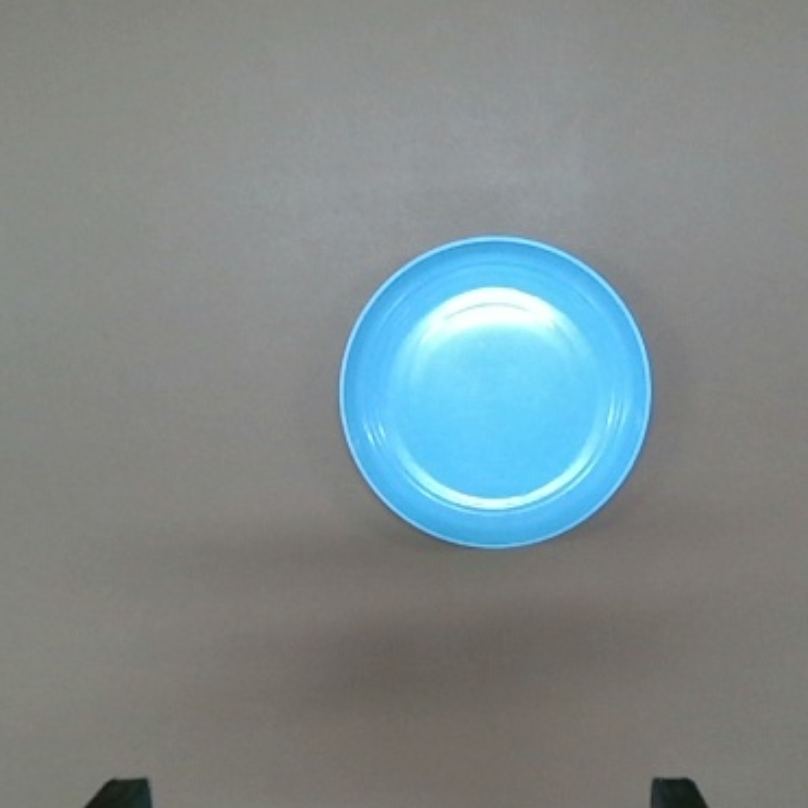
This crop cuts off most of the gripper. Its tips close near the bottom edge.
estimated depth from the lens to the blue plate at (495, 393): 21.8 inches
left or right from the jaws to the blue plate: right
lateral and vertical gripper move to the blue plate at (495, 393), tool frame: right 1.4 inches, then up 3.3 inches
